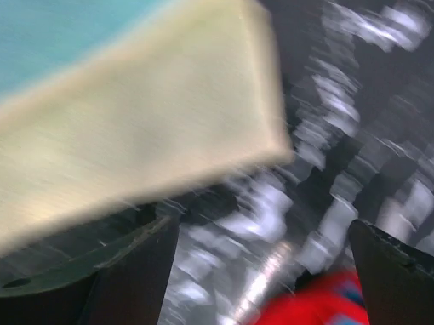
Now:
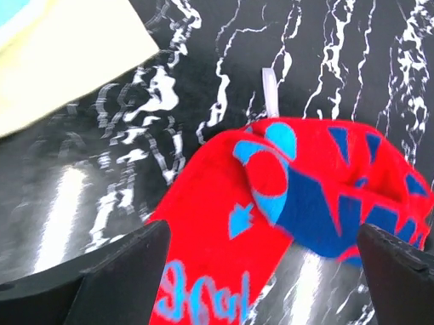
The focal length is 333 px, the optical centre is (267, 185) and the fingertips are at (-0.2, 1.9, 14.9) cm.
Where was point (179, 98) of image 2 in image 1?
[288, 229]
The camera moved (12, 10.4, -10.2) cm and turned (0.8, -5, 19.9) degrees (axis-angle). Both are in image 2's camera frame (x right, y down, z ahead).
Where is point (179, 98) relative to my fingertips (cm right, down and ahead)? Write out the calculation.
In image 1: (288, 229)
Lens distortion: small
With the camera's turn undone = (288, 229) rotated by (-0.8, 5, -19.9) degrees = (332, 219)
Parallax in x = 332 - 179 = 153 px
Pixels from centre = 332 - 267 = 65 px
Depth = (focal length * move right - pixels from centre * move ahead) / parallax = (333 * 12 - 65 * (-10.2)) / 153 = (3996 - (-663)) / 153 = 4659 / 153 = 30.5 cm
Right of the camera = (x - centre x) * depth / focal length = (179 - 267) * 30.5 / 333 = -8.1 cm
Down from the camera = (y - centre y) * depth / focal length = (98 - 185) * 30.5 / 333 = -8.0 cm
Offset = (right, down, depth) - fingertips = (-8.1, -8.0, 30.5) - (-0.2, 1.9, 14.9) = (-7.9, -9.9, 15.6) cm
Would closing now pinch that exact spot? no
